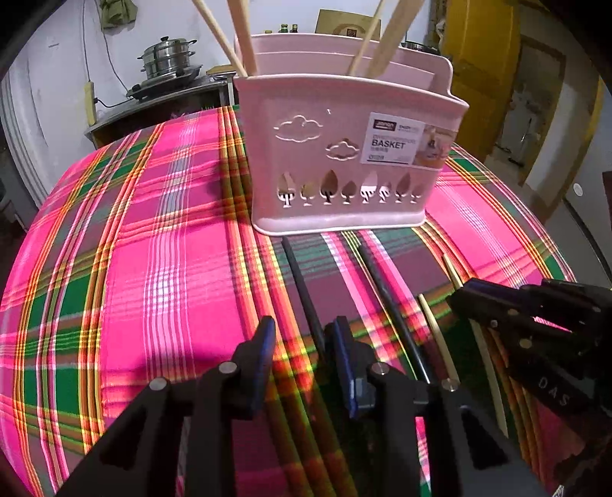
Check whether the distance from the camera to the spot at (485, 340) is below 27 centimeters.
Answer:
Yep
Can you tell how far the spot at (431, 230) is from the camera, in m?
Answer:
Approx. 0.175 meters
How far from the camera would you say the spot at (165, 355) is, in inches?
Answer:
Approx. 4.4 inches
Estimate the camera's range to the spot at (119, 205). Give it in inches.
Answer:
Approx. 7.5 inches
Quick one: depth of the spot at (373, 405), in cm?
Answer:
Approx. 6.5 centimeters
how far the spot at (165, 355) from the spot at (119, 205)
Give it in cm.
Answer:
Approx. 18.4 centimeters
